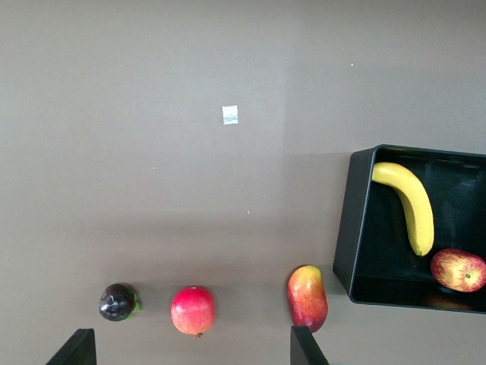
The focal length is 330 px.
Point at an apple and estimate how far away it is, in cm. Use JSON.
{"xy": [457, 269], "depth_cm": 53.8}
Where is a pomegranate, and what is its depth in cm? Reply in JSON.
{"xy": [192, 306], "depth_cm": 54.5}
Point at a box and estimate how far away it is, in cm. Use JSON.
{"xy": [377, 267], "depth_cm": 59.9}
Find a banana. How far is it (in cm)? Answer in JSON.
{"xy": [393, 175], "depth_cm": 53.0}
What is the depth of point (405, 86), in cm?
55.0
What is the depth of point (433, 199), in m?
0.581
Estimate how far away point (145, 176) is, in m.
0.568
